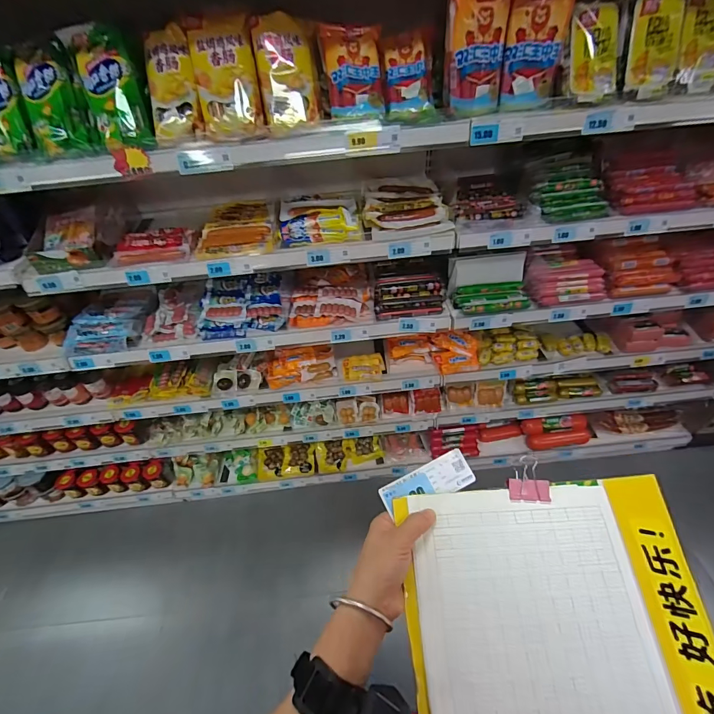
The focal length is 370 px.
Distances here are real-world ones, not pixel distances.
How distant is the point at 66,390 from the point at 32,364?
0.542 ft

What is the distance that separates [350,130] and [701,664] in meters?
0.841

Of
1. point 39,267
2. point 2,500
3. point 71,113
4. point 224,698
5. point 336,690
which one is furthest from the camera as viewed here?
point 2,500

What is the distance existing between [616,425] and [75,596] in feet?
6.979

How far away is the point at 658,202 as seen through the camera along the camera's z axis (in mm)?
844

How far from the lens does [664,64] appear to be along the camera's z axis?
0.668 m

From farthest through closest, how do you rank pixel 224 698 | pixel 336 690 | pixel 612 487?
pixel 224 698, pixel 612 487, pixel 336 690

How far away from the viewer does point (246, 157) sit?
2.284 feet

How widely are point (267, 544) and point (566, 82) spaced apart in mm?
1535

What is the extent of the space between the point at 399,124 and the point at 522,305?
54.0 centimetres

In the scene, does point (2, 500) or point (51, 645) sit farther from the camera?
point (2, 500)

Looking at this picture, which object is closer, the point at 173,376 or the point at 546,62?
the point at 546,62

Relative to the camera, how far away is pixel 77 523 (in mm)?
1328

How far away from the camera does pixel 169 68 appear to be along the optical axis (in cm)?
65.0

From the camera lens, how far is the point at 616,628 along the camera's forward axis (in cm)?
32.5

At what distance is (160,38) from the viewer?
648mm

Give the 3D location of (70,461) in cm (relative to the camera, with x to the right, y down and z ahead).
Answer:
(-99.2, 36.3, 126.5)

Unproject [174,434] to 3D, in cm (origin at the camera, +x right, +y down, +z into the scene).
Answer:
(-64.2, 27.3, 128.3)

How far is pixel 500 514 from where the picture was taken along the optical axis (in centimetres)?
37.0

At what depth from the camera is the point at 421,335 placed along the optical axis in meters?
1.163

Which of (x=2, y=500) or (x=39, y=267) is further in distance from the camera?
(x=2, y=500)

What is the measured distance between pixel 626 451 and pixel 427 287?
3.976 feet

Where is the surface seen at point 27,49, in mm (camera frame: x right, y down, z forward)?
(-583, -545, 646)
